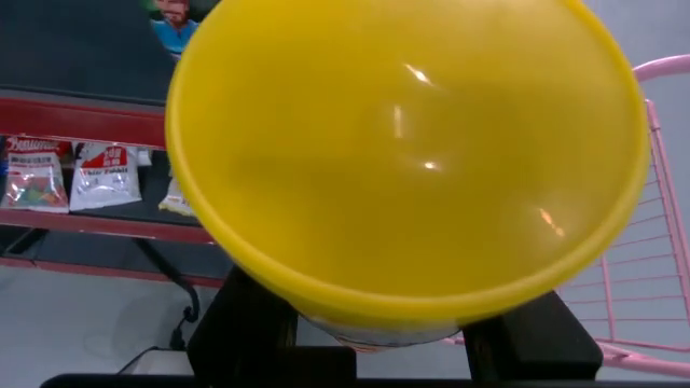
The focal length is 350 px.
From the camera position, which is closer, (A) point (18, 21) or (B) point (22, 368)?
(A) point (18, 21)

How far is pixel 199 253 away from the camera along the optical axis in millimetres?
1065

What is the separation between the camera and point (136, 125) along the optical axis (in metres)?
0.32

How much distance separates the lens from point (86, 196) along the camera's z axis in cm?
69.7

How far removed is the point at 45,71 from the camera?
323 millimetres

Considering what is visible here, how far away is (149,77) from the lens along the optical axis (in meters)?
0.33

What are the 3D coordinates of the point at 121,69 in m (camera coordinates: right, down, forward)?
(-0.204, -0.116, 0.327)

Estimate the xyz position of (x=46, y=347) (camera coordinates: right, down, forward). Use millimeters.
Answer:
(-887, 457, 1072)

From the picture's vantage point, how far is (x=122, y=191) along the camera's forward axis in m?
0.70

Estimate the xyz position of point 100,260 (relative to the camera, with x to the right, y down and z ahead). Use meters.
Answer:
(-0.716, 0.193, 1.053)

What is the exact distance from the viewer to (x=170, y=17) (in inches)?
9.49

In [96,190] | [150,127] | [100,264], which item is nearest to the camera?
[150,127]

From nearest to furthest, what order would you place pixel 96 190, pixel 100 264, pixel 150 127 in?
1. pixel 150 127
2. pixel 96 190
3. pixel 100 264

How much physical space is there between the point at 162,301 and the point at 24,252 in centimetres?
41.7

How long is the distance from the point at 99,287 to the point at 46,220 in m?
0.49

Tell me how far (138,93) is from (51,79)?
0.263 feet

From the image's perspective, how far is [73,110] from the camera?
315 mm

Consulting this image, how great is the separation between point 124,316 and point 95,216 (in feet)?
1.75

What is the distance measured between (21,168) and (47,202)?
8.3 cm

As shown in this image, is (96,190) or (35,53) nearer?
(35,53)

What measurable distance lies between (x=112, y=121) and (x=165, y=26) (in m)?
0.12

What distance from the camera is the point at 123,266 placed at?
3.445 feet

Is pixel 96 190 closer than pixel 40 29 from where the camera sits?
No
